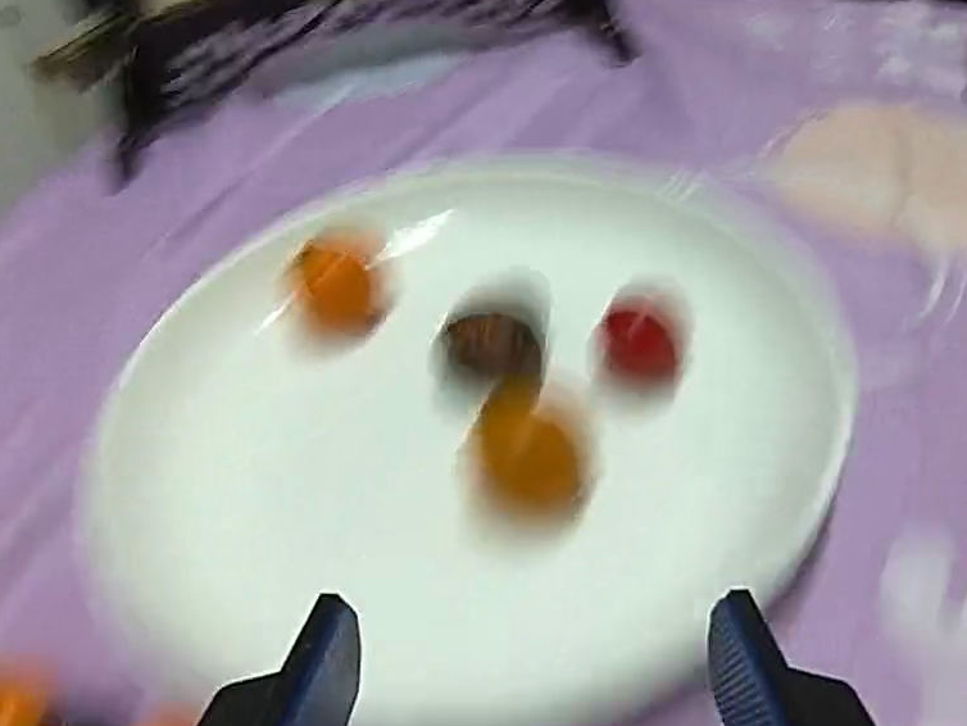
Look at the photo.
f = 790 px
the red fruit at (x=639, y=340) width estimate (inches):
1.0
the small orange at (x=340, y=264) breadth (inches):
1.3
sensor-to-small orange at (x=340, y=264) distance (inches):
11.5
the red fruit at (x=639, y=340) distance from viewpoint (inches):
9.9
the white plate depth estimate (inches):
10.5
